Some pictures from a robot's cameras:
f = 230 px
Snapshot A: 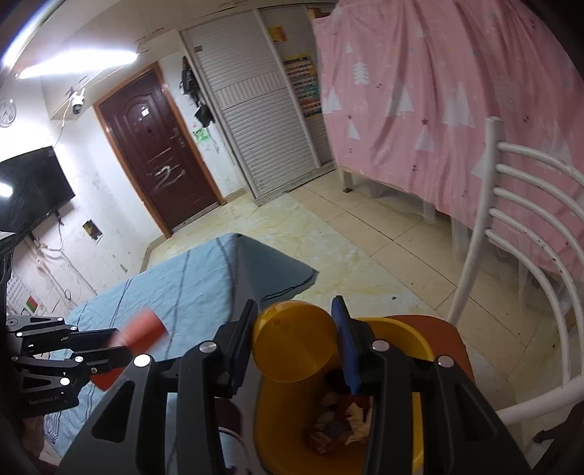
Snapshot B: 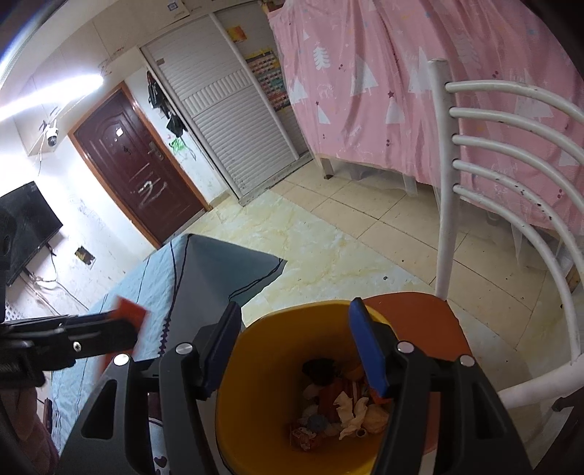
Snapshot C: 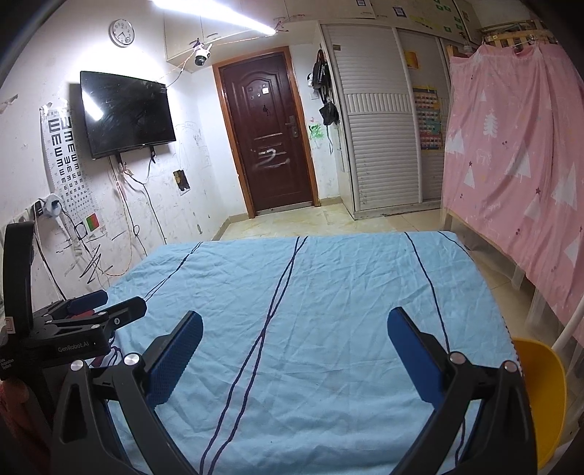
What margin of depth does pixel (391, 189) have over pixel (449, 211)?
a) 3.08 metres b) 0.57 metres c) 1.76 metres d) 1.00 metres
b) 0.57 metres
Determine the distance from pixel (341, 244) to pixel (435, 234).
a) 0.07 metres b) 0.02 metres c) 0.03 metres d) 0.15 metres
d) 0.15 metres
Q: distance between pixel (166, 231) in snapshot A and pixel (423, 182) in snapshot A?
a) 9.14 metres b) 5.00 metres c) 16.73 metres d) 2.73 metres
d) 2.73 metres
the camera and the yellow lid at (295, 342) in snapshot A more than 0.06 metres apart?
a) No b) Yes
b) Yes
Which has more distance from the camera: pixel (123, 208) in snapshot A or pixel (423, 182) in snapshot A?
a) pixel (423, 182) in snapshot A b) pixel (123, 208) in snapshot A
b) pixel (123, 208) in snapshot A
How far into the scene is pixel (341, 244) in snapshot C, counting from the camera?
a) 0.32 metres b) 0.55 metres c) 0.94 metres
a) 0.32 metres
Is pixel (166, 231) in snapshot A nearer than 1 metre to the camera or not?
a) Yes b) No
b) No
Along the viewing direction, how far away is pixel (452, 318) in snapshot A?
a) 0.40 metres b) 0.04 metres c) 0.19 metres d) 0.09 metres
a) 0.40 metres
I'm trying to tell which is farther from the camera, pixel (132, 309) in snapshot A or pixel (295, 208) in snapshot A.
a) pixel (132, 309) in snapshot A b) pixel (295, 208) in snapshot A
b) pixel (295, 208) in snapshot A
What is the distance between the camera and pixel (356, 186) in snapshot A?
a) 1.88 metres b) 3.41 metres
a) 1.88 metres
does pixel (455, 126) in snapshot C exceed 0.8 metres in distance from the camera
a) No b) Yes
b) Yes
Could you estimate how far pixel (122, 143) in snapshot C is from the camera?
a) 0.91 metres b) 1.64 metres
a) 0.91 metres
